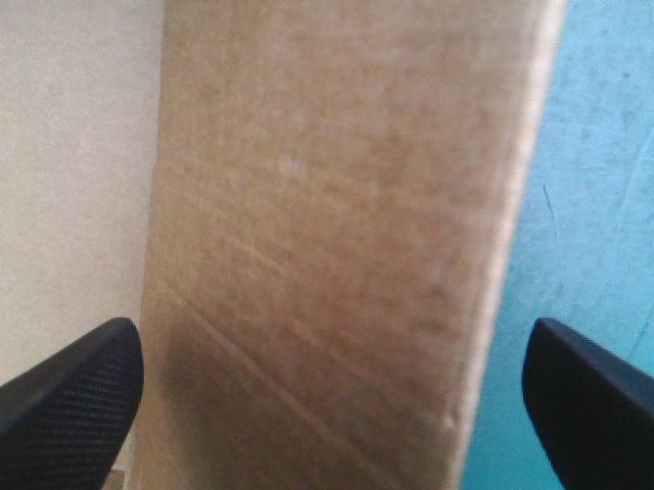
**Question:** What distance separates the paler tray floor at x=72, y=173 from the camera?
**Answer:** 0.165 metres.

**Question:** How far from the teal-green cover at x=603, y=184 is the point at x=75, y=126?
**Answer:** 0.166 metres.

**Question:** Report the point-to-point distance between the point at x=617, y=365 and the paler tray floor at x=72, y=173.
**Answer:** 0.159 metres.

